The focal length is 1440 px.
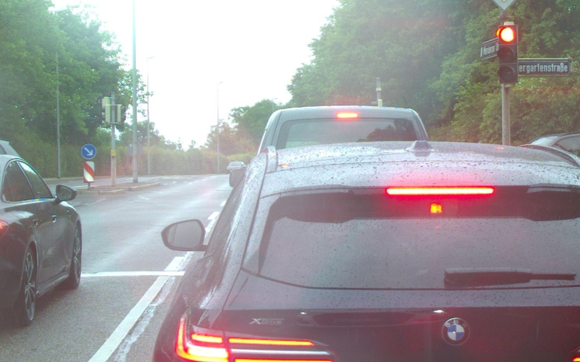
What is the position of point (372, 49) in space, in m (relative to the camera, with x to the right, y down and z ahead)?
(3.86, -6.08, 67.06)

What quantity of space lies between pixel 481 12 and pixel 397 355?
5976 cm

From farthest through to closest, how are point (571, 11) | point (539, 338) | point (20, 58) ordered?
1. point (20, 58)
2. point (571, 11)
3. point (539, 338)

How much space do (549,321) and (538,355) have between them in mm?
104

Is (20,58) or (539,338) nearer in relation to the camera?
(539,338)

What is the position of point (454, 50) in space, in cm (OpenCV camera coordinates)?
(800, -632, 6994)

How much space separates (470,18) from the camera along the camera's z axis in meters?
68.0

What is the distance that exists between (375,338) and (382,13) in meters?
68.1

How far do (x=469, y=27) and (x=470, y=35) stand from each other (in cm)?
75

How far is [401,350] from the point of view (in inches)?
165

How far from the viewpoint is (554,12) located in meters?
60.8

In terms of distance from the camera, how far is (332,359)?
165 inches

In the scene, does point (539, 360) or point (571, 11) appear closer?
point (539, 360)

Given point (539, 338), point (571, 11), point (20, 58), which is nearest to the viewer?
point (539, 338)

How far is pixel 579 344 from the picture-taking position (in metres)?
4.03

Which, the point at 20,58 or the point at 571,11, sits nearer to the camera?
the point at 571,11

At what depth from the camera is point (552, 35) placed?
57.0 m

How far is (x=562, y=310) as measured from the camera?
4.13 m

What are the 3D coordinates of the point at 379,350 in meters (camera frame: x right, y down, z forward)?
(0.26, 0.49, 4.18)

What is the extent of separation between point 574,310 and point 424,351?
1.46 ft

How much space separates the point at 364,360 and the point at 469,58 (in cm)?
5620

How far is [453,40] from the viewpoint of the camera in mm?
64492

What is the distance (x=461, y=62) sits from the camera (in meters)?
59.7
